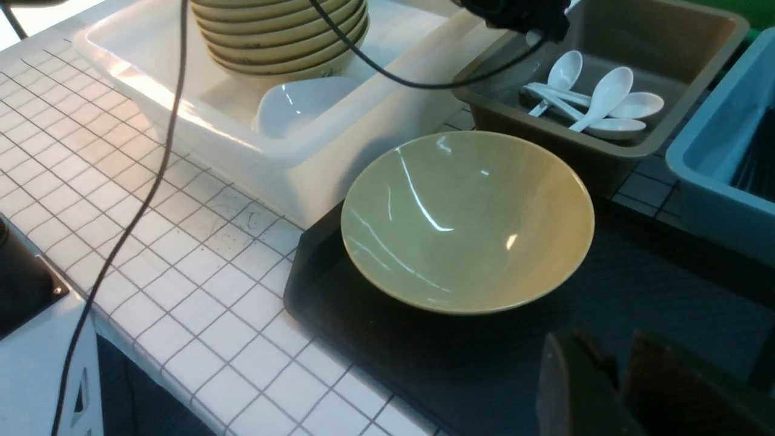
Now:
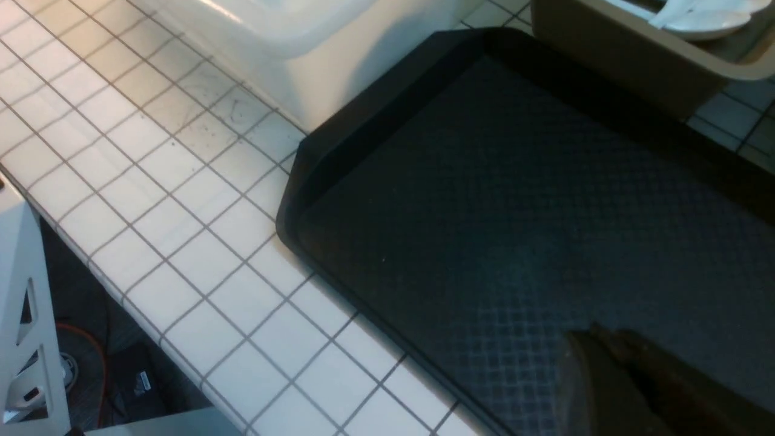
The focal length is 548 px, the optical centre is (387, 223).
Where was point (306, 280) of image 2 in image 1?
[309, 342]
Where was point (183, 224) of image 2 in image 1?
[210, 308]
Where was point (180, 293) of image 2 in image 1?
[208, 361]
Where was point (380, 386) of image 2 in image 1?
[372, 423]
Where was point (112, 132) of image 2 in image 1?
[154, 245]
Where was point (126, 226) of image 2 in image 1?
[164, 314]
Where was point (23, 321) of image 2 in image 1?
[76, 409]
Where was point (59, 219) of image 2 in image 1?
[111, 312]
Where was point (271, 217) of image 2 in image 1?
[279, 296]
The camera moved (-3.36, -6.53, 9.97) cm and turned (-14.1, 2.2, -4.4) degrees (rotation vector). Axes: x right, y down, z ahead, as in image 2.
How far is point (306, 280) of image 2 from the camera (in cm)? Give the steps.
Same point in image 1: (309, 342)
Lens distortion: small
Corrected for the turn = (309, 342) rotated by (14.1, -2.2, 4.4) degrees = (286, 199)
Parallax in y = 199 - 280 = -81 px
Pixels from centre = 199 - 223 = -24 px
Depth = (focal length × move down - pixels from centre × move ahead) / parallax = (548 × (-6.53) - (-24) × 9.97) / (-81) = (-3578.44 - (-239.28)) / (-81) = -3339.16 / (-81) = 41.2 cm
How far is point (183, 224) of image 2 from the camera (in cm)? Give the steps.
Same point in image 1: (210, 308)
Lens distortion: small
Corrected for the turn = (210, 308) rotated by (14.1, -2.2, 4.4) degrees = (186, 158)
Parallax in y = 158 - 224 = -66 px
Pixels from centre = 158 - 223 = -65 px
Depth = (focal length × move down - pixels from centre × move ahead) / parallax = (548 × (-6.53) - (-65) × 9.97) / (-66) = (-3578.44 - (-648.05)) / (-66) = -2930.39 / (-66) = 44.4 cm
